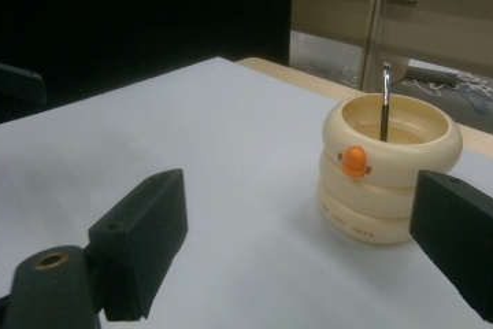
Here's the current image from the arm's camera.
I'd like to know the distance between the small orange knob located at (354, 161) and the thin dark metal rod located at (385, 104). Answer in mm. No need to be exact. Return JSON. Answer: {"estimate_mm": 78}
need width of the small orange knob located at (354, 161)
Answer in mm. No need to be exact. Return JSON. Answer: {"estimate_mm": 16}
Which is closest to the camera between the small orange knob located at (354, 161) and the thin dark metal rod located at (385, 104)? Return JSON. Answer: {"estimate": "small orange knob"}
